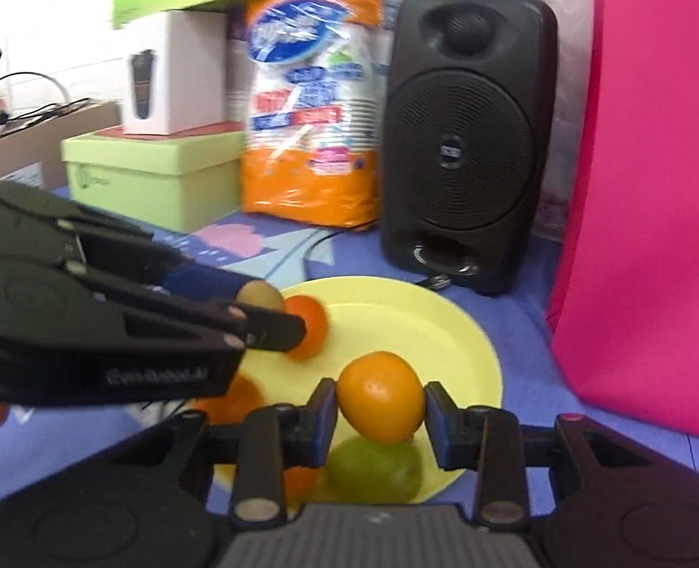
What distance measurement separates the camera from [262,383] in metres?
0.254

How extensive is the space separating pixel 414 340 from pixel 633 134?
0.628 feet

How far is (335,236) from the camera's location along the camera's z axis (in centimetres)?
40.3

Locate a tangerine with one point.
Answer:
(310, 325)

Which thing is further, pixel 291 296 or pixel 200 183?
pixel 200 183

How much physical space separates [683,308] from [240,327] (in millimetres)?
235

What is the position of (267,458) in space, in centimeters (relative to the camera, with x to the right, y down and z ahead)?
(-1.6, 3.3, 7.4)

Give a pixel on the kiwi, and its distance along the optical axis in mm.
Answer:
(259, 296), 199 mm

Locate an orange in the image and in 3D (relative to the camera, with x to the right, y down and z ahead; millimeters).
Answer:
[381,398], at (9, 34, 120)

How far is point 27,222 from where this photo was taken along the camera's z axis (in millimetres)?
122

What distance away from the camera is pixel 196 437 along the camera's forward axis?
0.255ft

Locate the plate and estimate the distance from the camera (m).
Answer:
(453, 332), 0.271 m

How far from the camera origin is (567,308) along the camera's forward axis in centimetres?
20.0

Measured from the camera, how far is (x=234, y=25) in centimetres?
44.9

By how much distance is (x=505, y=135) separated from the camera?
25.6 cm

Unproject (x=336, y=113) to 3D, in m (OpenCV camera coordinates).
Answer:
(-0.013, -0.159, 0.367)

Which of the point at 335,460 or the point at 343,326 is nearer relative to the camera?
the point at 335,460

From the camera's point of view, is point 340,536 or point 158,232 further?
point 158,232

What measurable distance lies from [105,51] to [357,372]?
0.783 metres

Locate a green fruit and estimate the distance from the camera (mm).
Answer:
(376, 468), 171 mm

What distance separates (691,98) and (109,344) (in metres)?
0.291

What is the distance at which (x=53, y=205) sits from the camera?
0.479ft
